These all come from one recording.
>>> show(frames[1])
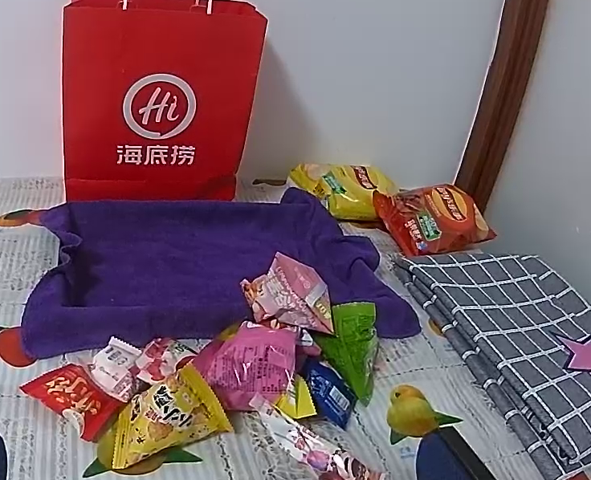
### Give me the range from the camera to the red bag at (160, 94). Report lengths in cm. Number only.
53.8

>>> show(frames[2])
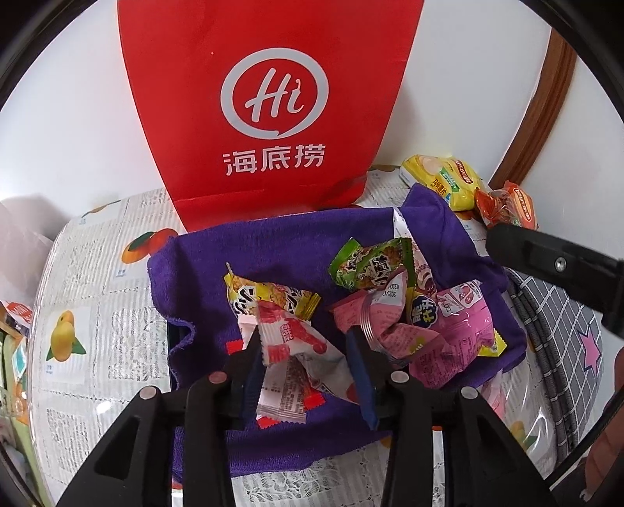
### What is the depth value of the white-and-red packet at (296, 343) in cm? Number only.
9.7

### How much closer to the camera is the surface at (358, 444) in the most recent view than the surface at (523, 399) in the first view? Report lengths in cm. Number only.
30.9

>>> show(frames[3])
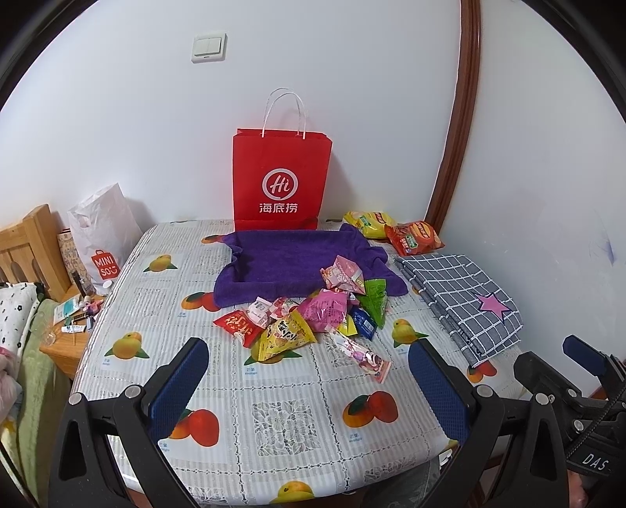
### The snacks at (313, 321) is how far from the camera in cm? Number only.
37.8

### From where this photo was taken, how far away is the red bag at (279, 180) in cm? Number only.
53.8

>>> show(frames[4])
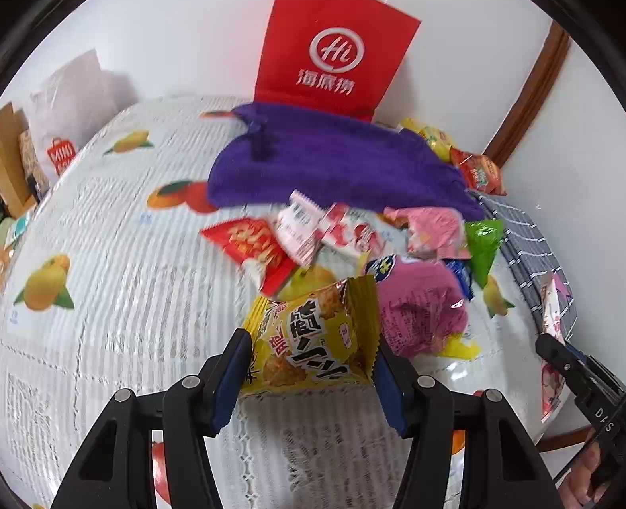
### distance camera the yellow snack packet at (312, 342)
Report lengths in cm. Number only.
8.6

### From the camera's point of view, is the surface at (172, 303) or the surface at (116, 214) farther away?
surface at (116, 214)

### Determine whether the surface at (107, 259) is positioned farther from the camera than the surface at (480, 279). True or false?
false

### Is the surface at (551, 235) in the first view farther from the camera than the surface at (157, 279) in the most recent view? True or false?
true

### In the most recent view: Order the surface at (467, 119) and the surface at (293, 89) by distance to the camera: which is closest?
surface at (293, 89)

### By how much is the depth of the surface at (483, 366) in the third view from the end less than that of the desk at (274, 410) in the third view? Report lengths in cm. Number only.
11.0

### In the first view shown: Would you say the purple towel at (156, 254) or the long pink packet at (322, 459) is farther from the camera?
purple towel

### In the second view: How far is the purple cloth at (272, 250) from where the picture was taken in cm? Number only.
23.6

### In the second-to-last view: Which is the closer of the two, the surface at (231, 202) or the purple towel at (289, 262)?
purple towel at (289, 262)

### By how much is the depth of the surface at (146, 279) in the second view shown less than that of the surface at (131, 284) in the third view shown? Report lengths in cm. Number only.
20.0

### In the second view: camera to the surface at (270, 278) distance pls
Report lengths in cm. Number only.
23.0

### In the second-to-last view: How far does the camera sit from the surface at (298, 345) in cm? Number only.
36.2

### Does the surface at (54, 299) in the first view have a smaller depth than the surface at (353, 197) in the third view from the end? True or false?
false

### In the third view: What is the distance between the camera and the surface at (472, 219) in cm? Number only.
66.4

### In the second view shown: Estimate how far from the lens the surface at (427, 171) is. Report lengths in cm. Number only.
30.4

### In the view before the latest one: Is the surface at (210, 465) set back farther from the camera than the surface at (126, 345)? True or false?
false

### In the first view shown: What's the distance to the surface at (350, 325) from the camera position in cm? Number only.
40.8

